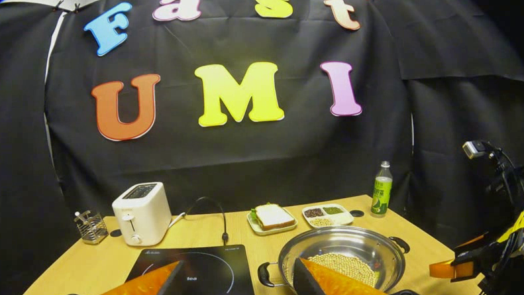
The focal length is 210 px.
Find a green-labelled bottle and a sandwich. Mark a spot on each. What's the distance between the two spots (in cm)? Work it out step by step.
Green-labelled bottle: pixel (381, 189), depth: about 54.6 cm
Sandwich: pixel (273, 217), depth: about 63.3 cm
Gap across the image: about 34.4 cm
Depth gap = 63.3 - 54.6 = 8.7 cm
Straight-line distance = sqrt(gap across the image^2 + depth gap^2) = sqrt(34.4^2 + 8.7^2) = 35.5 cm
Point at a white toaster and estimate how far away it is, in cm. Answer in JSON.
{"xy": [142, 213], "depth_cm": 51.9}
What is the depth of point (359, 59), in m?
0.726
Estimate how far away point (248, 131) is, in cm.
81.2
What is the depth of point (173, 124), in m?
0.766
